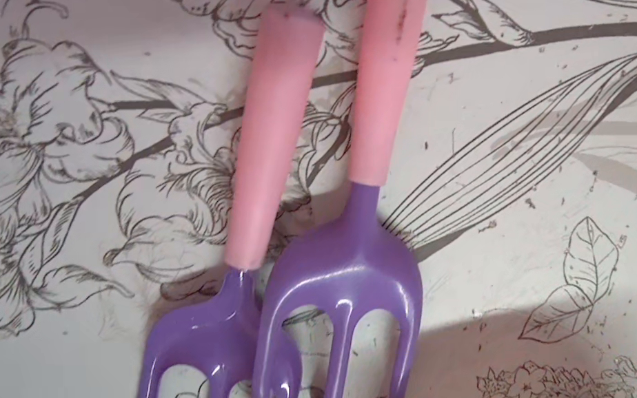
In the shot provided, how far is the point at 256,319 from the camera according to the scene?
0.703 feet

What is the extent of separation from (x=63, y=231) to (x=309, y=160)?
109 mm

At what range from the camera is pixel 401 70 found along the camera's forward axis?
0.589 ft

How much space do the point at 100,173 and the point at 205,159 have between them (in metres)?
0.043

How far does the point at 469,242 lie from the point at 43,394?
0.205 meters

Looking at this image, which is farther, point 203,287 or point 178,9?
point 203,287

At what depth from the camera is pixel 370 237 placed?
0.654 ft

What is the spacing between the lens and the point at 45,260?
226 mm

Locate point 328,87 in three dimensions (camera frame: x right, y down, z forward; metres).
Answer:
(0.006, -0.046, 0.204)

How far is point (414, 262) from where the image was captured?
0.209 m

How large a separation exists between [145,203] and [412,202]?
0.386 ft

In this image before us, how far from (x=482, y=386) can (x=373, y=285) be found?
8.4 cm

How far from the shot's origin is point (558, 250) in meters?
0.212

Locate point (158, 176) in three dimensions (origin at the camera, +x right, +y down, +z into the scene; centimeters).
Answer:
(-6.7, -1.0, 21.6)

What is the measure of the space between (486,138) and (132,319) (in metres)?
0.178

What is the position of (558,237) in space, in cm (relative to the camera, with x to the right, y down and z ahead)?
(11.7, 1.8, 21.1)

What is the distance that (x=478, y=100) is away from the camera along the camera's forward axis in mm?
200

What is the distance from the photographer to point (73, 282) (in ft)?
0.747

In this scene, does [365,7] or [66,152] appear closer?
[365,7]

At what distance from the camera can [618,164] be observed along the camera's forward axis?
0.662 feet
